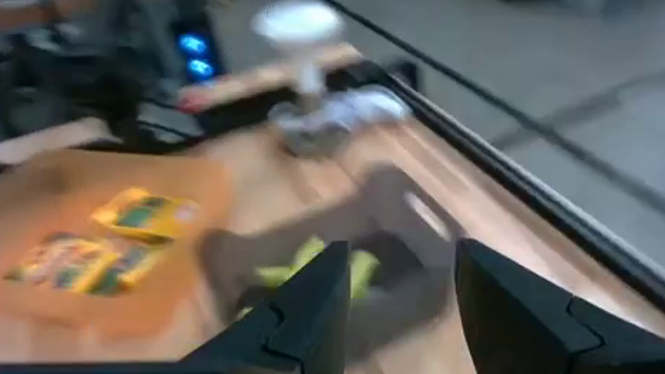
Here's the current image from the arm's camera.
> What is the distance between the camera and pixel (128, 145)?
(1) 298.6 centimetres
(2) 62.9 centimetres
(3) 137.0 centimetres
2
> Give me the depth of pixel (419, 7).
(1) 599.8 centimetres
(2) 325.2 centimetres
2
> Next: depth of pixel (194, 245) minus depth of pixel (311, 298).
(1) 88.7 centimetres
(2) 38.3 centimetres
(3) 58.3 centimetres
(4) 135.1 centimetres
2
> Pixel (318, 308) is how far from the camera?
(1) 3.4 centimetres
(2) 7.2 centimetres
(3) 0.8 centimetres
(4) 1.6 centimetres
2
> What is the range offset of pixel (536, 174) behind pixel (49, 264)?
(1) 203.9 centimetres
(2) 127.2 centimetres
2
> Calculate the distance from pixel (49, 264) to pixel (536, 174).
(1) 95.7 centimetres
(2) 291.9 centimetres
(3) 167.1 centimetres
3
